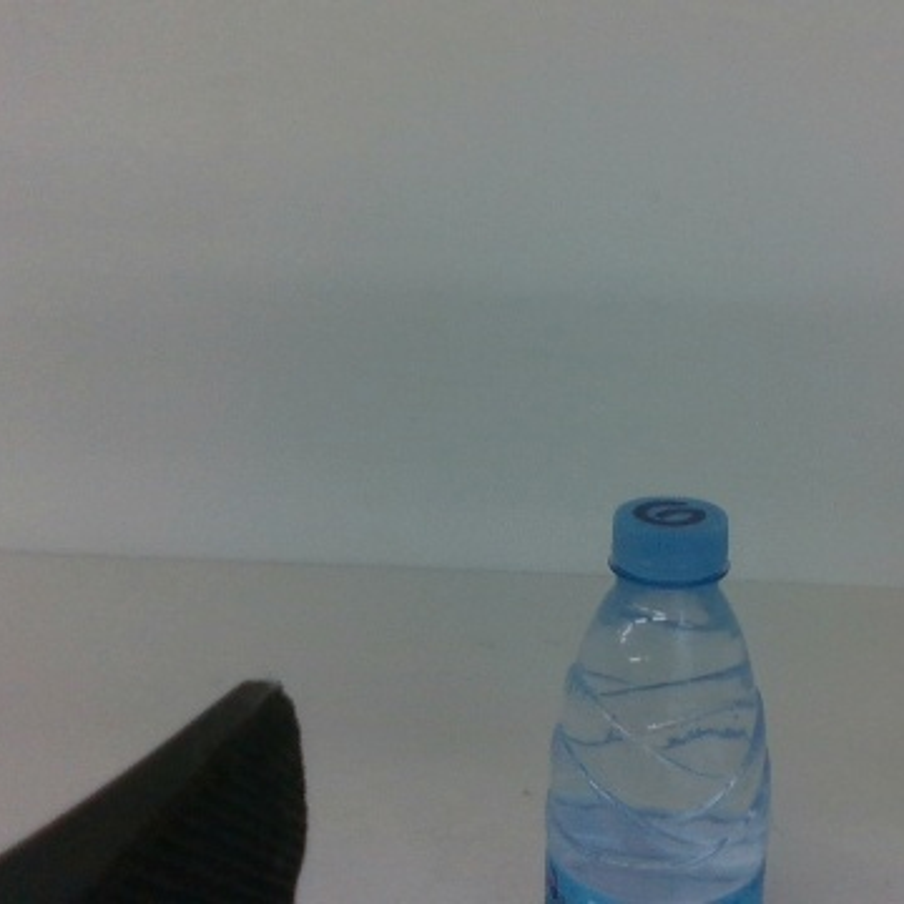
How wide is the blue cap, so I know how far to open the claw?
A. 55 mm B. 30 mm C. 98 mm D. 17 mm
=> B
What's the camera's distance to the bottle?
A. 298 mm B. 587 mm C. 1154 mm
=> A
